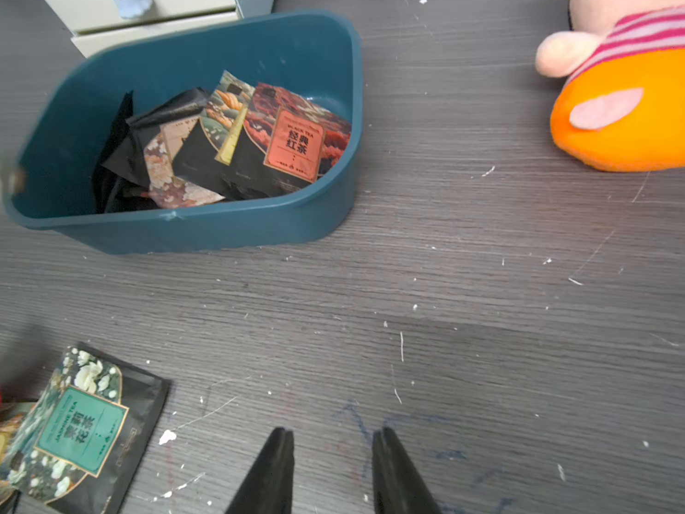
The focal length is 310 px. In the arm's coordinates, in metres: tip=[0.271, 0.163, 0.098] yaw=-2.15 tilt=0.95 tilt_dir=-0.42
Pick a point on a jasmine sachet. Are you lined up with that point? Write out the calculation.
Jasmine sachet: at (83, 432)
Where the gripper would land, going straight down: (375, 437)
Gap right in the picture ~ -0.184 m
Gap up in the picture ~ 0.000 m
Picture right, in the arm's axes = (cos(yaw), sin(yaw)) = (cos(-2.15), sin(-2.15)) = (-0.547, -0.837)
Picture up, in the arm's axes = (-sin(yaw), cos(yaw)) = (0.837, -0.547)
Move = gap right * picture right + gap up * picture up = -0.184 * (-0.547, -0.837) + 0.000 * (0.837, -0.547) = (0.101, 0.154) m
New position = tip + move = (0.271, 0.163) + (0.101, 0.154) = (0.372, 0.317) m
Distance to move = sqrt(0.101**2 + 0.154**2) = 0.184 m
Lined up (within 0.02 m)? 0.184 >= 0.02, so no
